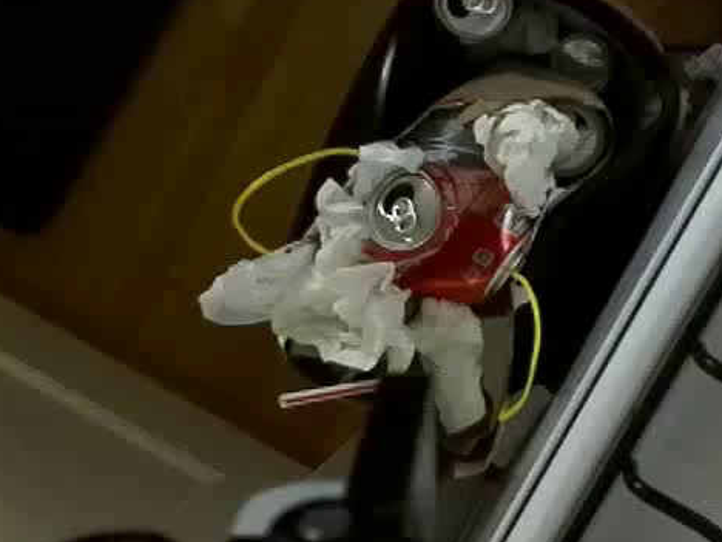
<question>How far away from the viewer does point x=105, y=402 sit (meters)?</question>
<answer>1.398 m from the camera.</answer>
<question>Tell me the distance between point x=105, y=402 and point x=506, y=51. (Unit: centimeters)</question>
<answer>They're about 74.9 cm apart.</answer>
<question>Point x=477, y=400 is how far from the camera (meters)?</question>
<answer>0.769 m from the camera.</answer>
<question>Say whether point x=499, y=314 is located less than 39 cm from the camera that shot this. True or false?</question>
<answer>False</answer>
